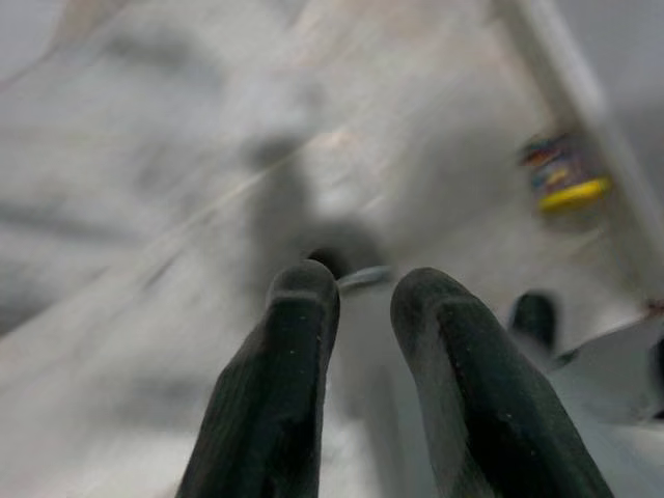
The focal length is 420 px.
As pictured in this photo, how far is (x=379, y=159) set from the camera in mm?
632

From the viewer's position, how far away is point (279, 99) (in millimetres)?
630

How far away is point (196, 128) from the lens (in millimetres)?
624

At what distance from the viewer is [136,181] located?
620mm

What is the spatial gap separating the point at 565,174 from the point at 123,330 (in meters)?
0.69

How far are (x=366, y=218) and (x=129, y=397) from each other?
0.44m

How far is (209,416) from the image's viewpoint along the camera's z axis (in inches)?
2.37

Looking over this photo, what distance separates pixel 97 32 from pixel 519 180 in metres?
0.67

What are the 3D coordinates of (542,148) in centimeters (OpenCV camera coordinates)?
(30.4, -14.9, 62.4)

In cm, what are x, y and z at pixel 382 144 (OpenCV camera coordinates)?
(6.8, -15.7, 63.3)

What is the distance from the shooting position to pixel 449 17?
639 mm

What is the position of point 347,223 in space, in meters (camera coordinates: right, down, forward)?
(0.014, -0.038, 0.628)

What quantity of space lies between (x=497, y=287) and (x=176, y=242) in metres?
0.48

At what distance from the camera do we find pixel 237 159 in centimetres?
62.5

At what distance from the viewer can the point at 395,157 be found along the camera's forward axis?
63.3cm

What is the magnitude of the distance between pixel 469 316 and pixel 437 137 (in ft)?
1.99

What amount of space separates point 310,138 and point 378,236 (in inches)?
6.99

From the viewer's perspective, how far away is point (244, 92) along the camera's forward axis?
628mm
